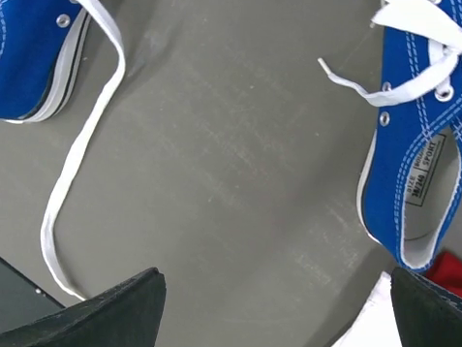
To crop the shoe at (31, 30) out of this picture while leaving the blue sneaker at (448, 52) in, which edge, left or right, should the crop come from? Left
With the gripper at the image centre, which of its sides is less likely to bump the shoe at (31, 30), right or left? Right
